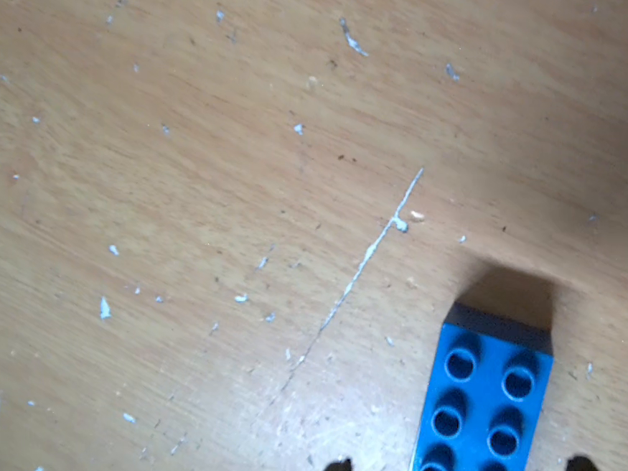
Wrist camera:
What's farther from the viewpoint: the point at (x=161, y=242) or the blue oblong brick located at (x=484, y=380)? The point at (x=161, y=242), by depth.
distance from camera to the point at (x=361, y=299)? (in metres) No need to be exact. 0.16 m, roughly.
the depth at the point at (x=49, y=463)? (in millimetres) Roughly 218 mm from the viewpoint.
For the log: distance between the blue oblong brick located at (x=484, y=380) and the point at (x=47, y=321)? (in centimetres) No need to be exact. The distance is about 16 cm.
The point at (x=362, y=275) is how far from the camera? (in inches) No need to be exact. Estimated at 6 in.
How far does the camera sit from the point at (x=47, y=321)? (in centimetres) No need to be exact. Depth: 21 cm.
